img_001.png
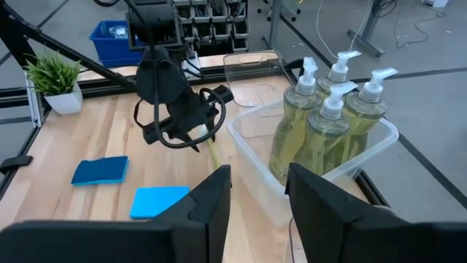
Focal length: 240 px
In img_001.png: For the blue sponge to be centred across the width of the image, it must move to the right.
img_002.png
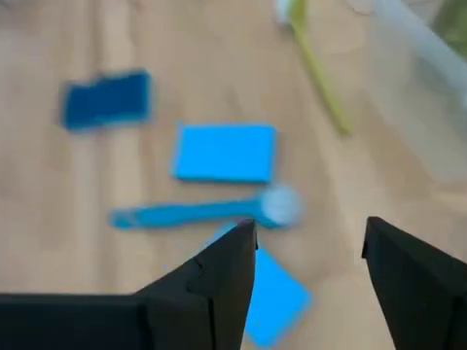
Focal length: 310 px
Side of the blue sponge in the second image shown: left.
